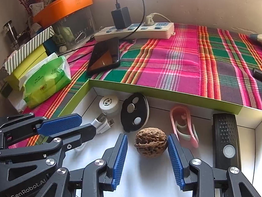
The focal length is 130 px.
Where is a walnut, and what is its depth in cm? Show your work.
Pixel: (150, 142)
Edge pixels: (150, 127), (150, 157)
Span in pixels = 157 - 127 = 30 px
True span ≈ 2.9 cm
Distance = focal length * true span / span in pixels = 130 * 2.9 / 30 = 12.6 cm
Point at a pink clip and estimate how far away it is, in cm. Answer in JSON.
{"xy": [184, 125], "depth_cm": 13.0}
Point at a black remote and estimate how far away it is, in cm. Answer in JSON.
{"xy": [226, 138], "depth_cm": 10.3}
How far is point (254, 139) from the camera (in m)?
0.11
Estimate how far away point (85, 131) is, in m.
0.12
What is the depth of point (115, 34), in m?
0.34
